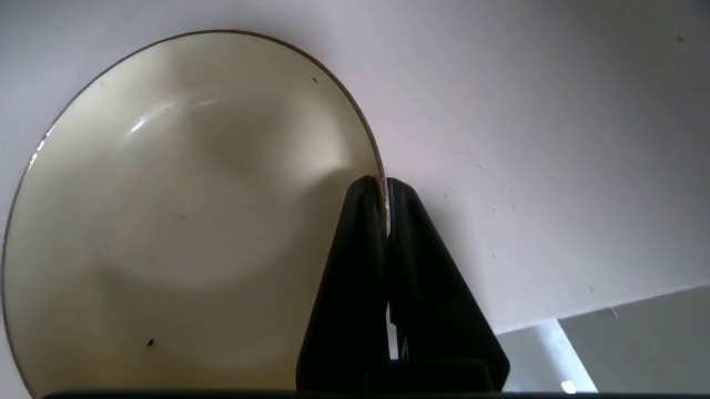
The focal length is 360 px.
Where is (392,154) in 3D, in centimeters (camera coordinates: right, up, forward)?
(1.4, 1.6, 13.7)

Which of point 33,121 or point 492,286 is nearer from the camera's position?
point 492,286

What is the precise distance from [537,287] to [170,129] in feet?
0.525

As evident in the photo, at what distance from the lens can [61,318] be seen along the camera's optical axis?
141 mm

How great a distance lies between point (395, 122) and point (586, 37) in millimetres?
75

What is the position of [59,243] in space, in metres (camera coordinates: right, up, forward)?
(-0.121, -0.019, 0.148)

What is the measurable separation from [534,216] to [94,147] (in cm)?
17.8

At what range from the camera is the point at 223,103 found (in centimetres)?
15.7

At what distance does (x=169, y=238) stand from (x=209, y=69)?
0.074 metres

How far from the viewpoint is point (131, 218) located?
6.21 inches

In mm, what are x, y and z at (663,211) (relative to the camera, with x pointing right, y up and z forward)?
(103, -4, 121)

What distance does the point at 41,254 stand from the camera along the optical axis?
0.473 feet

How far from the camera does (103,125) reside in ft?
0.507

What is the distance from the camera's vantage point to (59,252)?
0.148 meters

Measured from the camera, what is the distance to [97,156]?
15.5cm

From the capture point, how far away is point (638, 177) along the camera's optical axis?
125 mm

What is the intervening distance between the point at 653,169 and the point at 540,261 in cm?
5.0

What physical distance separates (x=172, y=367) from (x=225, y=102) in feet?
0.360

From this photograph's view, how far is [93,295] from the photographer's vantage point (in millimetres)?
149

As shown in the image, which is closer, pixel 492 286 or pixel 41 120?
pixel 492 286
